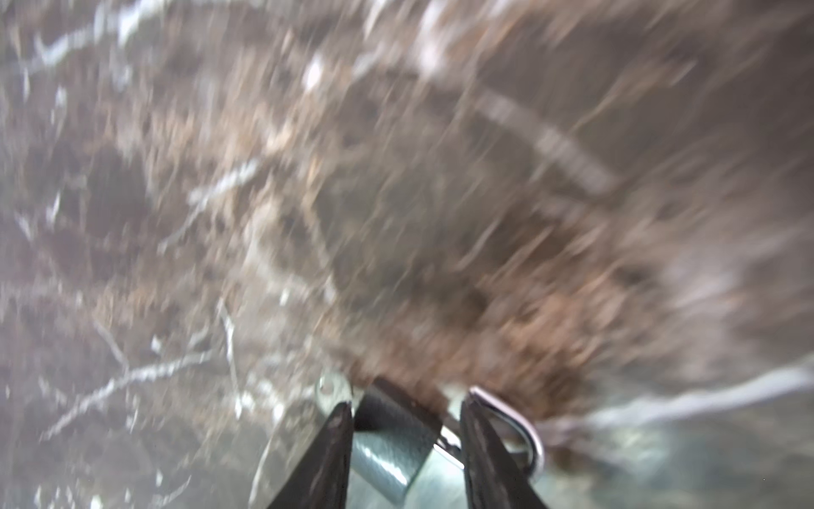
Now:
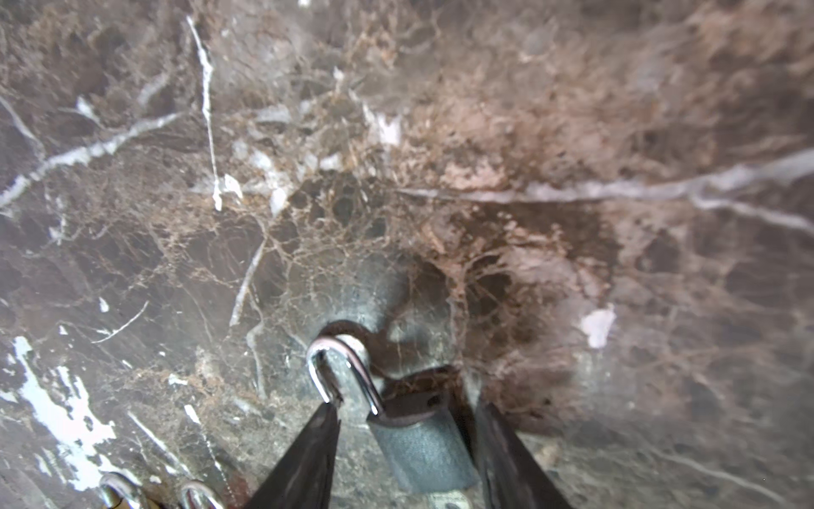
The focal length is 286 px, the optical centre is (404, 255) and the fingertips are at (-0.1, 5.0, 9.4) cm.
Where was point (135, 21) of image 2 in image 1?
[189, 301]
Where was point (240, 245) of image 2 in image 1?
[255, 440]
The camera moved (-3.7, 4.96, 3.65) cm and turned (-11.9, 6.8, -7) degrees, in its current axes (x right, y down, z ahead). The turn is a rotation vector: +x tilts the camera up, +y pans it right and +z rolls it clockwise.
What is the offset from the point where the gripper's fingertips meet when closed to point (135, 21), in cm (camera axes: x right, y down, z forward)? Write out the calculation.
In image 1: (189, 301)
Lens distortion: small, but non-square pixels can throw off triangulation
Depth ~ 9.3 cm
Right of the camera ~ -8.8 cm
Down from the camera ~ -7.2 cm
From the fingertips = (right, down, depth) - fingertips = (-8.8, -7.2, 9.3) - (-0.1, 5.0, 9.4) = (-8.7, -12.2, -0.1) cm
Is that point where the fingertips would close? no
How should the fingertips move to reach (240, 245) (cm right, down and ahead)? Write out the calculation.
In image 1: (255, 440)
Lens distortion: small, but non-square pixels can throw off triangulation
Depth ~ 10.7 cm
Right of the camera = (x - centre x) * depth / focal length = (240 - 404) * 10.7 / 286 = -6.1 cm
Down from the camera = (y - centre y) * depth / focal length = (245 - 255) * 10.7 / 286 = -0.4 cm
From the fingertips = (right, down, depth) - fingertips = (-6.1, -0.4, 10.7) - (-0.1, 5.0, 9.4) = (-6.0, -5.4, 1.3) cm
Is that point where the fingertips would close? no
